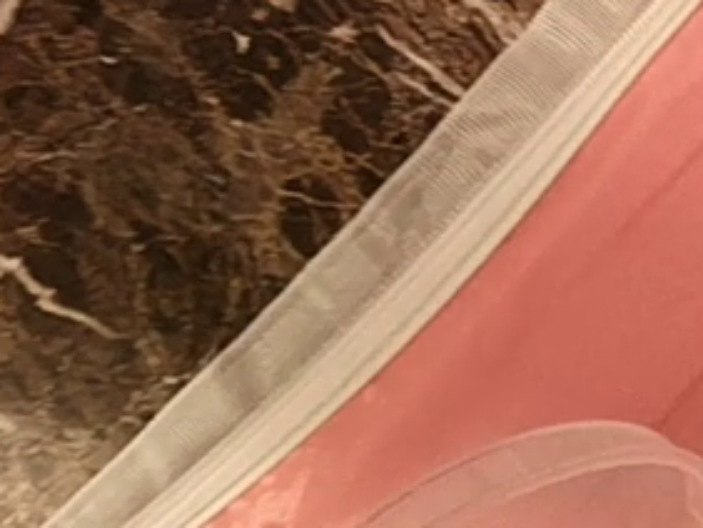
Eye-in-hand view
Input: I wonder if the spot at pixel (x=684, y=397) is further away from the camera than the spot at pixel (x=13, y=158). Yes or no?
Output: No
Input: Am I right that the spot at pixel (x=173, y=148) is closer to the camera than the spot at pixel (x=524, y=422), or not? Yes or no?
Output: No
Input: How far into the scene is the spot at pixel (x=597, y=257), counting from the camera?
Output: 17.0 centimetres
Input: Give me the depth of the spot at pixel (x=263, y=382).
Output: 18.4 centimetres
